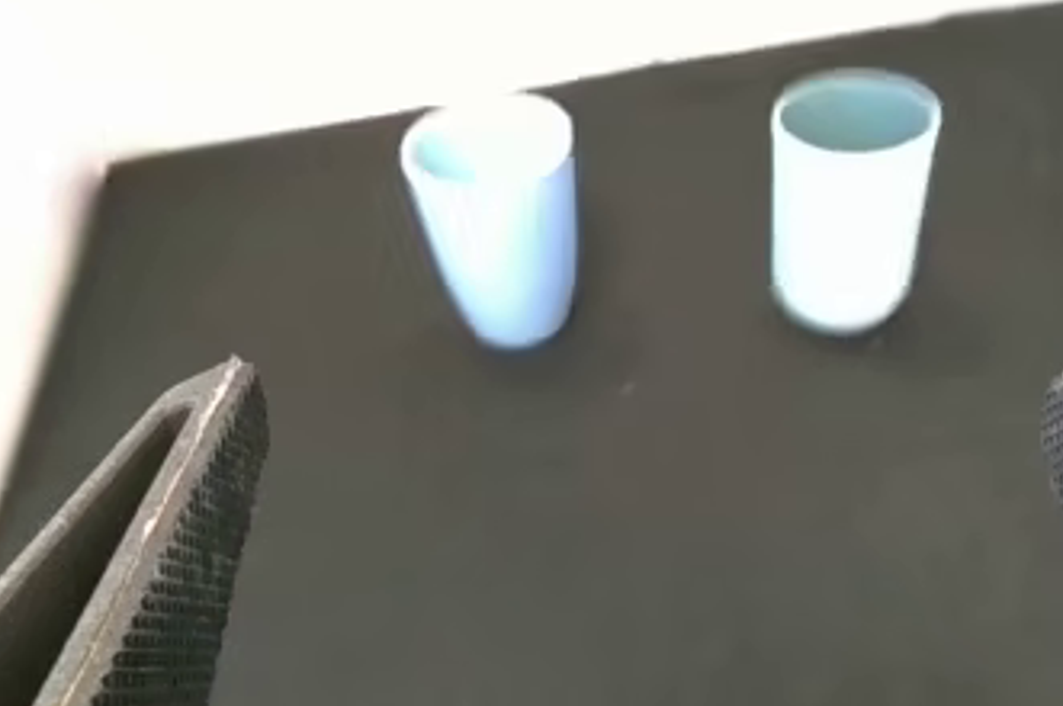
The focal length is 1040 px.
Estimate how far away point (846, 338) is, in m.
0.502
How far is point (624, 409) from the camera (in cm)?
48.9
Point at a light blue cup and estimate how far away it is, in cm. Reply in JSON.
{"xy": [492, 216], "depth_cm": 45.0}
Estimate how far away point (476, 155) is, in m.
0.497
